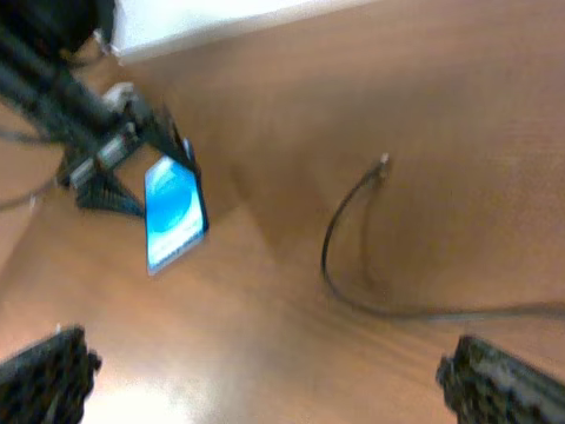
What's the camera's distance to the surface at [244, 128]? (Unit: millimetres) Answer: 531mm
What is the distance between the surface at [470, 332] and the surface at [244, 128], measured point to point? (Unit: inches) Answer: 14.9in
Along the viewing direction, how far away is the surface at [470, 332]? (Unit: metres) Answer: 0.269m
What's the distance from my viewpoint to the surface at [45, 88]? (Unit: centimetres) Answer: 29.9cm
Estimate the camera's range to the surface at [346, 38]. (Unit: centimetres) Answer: 48.8cm
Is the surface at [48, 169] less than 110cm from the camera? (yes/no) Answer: yes
